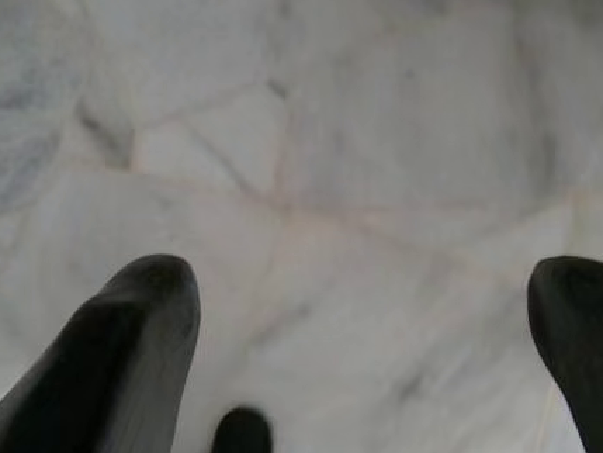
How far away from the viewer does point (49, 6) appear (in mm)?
844

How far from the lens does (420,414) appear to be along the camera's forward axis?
2.228ft

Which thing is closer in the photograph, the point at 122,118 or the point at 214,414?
the point at 214,414

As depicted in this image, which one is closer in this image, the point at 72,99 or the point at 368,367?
the point at 368,367

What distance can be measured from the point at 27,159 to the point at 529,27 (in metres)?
0.753

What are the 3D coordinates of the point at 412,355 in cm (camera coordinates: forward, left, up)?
(69.7, -13.5, -15.8)

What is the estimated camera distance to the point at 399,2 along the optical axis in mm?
864

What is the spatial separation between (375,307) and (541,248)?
230 millimetres

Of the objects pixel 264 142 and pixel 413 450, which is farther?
pixel 264 142

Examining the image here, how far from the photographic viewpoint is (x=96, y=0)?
2.779 ft

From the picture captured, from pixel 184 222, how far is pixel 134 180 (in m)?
0.092

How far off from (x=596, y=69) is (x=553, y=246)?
1.005 feet

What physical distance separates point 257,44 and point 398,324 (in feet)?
1.459

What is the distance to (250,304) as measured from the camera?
2.333ft

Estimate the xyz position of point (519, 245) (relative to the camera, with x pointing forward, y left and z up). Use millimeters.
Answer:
(740, -280, -25)

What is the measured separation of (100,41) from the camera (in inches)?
32.49

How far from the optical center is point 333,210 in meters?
0.748

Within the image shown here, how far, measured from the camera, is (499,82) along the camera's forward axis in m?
0.837

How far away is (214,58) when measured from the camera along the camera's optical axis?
81.9cm

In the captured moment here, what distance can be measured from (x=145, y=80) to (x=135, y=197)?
17.7cm

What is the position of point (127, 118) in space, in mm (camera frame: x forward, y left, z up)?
(784, 242, 149)
